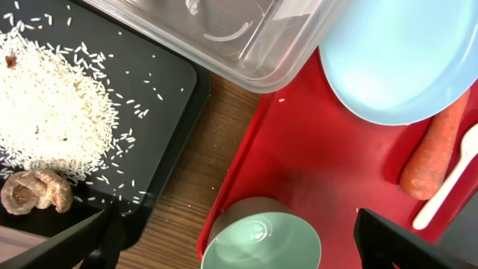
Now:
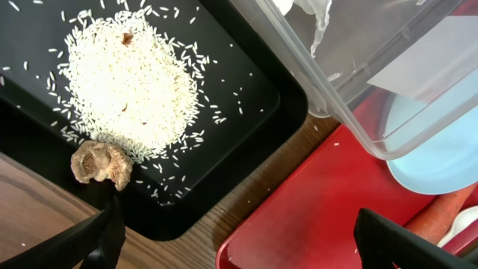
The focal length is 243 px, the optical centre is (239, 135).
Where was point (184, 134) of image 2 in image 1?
[114, 139]
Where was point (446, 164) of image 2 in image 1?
[422, 83]
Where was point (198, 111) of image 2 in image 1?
[117, 111]
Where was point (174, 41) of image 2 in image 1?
[61, 48]
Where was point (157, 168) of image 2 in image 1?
[102, 180]
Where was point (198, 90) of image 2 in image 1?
[107, 90]
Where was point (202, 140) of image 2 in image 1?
[134, 138]
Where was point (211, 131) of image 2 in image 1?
[139, 127]
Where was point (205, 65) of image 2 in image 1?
[102, 62]
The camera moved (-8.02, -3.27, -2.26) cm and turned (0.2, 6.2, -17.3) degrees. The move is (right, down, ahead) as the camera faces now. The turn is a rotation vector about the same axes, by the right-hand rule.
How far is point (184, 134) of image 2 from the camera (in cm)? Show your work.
In image 1: (114, 139)
Lens distortion: small
Without the rotation = (114, 139) rotated by (-0.2, -6.2, 17.3) degrees = (84, 96)
Disparity in x = 84 - 184 = -100 px
Pixels from centre = 84 - 239 = -155 px
Depth = (focal length * move right - pixels from centre * move ahead) / disparity = (243 * (-8.02) - (-155) * (-2.26)) / (-100) = (-1948.86 - 350.3) / (-100) = -2299.16 / (-100) = 23.0 cm
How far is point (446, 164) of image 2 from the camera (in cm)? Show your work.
In image 1: (422, 83)
Lens distortion: small
Without the rotation = (422, 83) rotated by (-0.2, -6.2, 17.3) degrees = (390, 136)
Disparity in x = 390 - 446 = -56 px
Pixels from centre = 390 - 239 = 151 px
Depth = (focal length * move right - pixels from centre * move ahead) / disparity = (243 * (-8.02) - 151 * (-2.26)) / (-56) = (-1948.86 - (-341.26)) / (-56) = -1607.6 / (-56) = 28.7 cm
